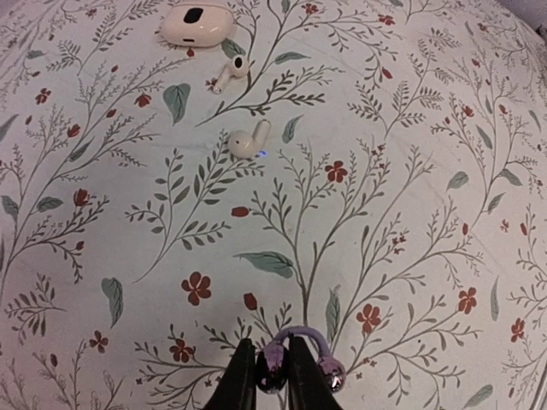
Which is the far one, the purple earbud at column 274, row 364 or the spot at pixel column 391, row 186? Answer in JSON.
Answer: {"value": "spot at pixel column 391, row 186"}
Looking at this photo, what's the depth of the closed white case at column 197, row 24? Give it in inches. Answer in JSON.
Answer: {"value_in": 7.0}
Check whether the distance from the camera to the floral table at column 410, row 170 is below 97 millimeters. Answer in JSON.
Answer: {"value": false}
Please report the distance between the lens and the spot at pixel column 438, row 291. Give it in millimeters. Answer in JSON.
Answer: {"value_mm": 154}
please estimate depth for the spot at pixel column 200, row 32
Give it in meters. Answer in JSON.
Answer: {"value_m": 0.180}
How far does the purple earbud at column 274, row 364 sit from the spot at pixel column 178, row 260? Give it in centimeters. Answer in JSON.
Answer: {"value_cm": 9.3}
